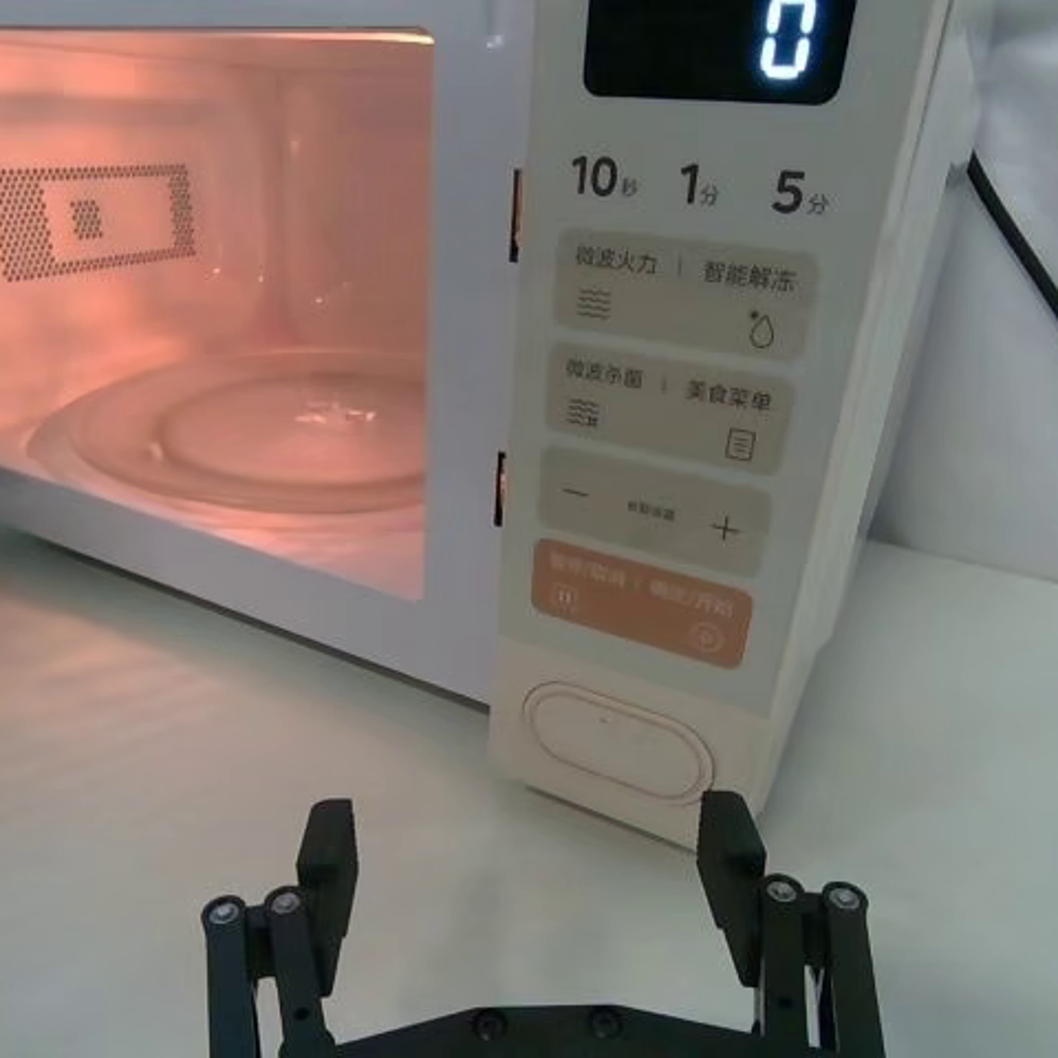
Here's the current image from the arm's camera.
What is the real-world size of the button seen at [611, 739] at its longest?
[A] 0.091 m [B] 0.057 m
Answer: [B] 0.057 m
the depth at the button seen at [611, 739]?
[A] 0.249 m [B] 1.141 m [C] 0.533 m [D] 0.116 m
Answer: [A] 0.249 m
